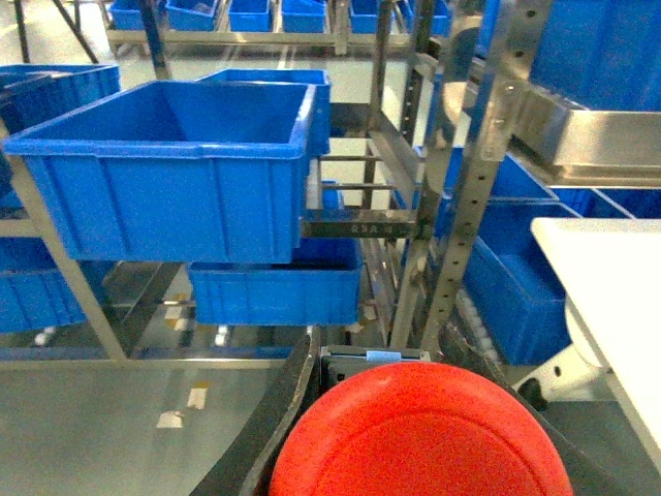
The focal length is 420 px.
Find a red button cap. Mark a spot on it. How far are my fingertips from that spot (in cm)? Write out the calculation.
Where the fingertips would meet: pixel (375, 351), depth ≈ 10.0 cm
Red button cap: pixel (417, 433), depth ≈ 6.2 cm
Ahead = object depth - fingertip depth = 6.2 - 10.0 = -3.8 cm
Right of the fingertips ≈ 0.3 cm
Down from the fingertips ≈ 0.4 cm
Total distance = √(ahead² + right² + down²) = √((-3.8)² + 0.3² + 0.4²) = 3.8 cm
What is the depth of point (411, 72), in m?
1.144
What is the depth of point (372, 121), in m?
1.293
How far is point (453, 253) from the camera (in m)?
0.822
